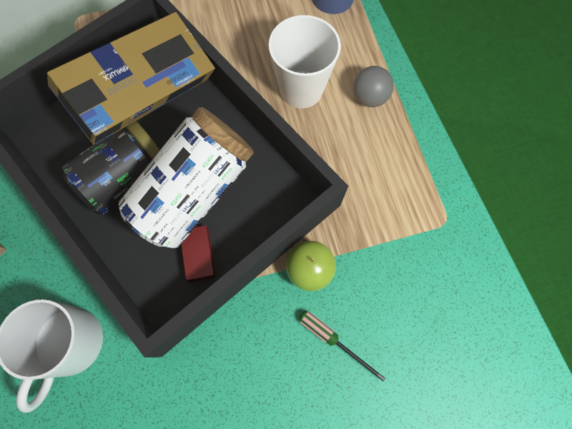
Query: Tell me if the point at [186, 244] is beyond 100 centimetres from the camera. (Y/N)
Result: N
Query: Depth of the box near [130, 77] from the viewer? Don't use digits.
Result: Fifty-three centimetres
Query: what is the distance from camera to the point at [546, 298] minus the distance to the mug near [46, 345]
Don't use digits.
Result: Ninety-one centimetres
